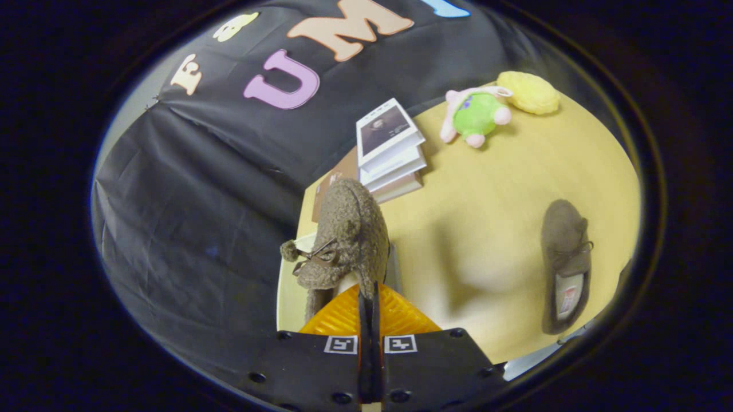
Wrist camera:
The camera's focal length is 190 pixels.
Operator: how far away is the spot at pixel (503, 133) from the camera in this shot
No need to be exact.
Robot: About 32 cm
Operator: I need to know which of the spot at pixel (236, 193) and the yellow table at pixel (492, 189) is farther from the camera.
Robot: The spot at pixel (236, 193)
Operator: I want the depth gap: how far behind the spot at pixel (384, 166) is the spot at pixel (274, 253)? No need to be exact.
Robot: About 39 cm
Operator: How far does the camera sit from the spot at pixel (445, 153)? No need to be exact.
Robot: About 42 cm
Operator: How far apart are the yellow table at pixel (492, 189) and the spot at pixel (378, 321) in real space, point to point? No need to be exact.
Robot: About 35 cm
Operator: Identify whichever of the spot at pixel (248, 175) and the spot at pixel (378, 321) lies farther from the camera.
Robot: The spot at pixel (248, 175)
